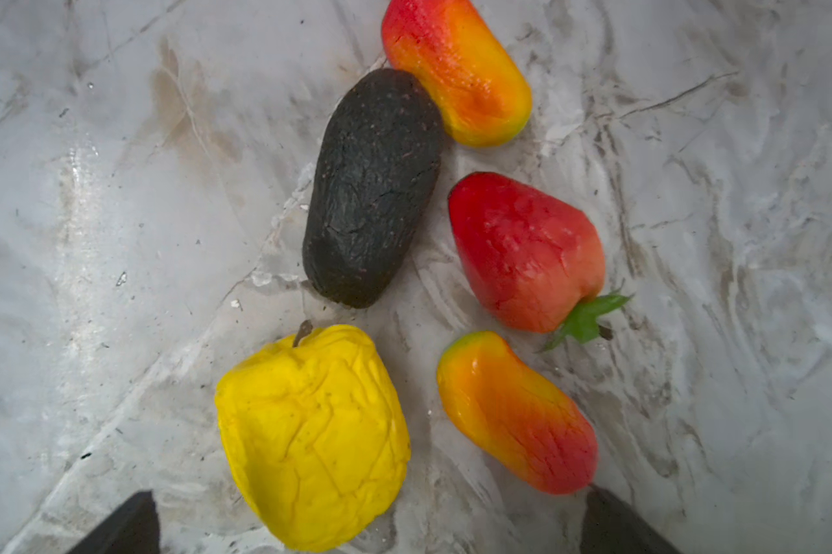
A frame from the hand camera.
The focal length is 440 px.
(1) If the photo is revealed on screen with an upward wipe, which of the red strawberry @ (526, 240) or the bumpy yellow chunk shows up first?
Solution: the bumpy yellow chunk
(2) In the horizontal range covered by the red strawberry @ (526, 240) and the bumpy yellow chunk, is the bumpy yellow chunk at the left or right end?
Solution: left
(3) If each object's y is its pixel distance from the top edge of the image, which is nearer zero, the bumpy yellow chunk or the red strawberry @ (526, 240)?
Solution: the red strawberry
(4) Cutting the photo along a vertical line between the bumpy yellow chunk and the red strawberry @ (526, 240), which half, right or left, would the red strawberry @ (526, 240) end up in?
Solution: right
